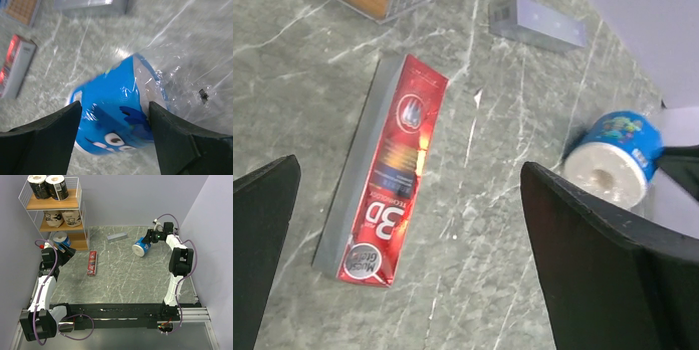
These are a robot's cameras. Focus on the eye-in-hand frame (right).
(1) Compute the lateral displacement of the grey bar at (x=537, y=24) from the center of the fingertips. I need it in metres. No need to be exact. Number only. Use signs: + is right.
Solution: 0.14
(2) Distance from the jaw tips to the red box at (x=387, y=175) along the approach axis? I need it in metres. No need to be exact. Number only.
Solution: 0.09
(3) Side of the red box at (x=387, y=175) with respect to the end effector: left or right?
Solution: left
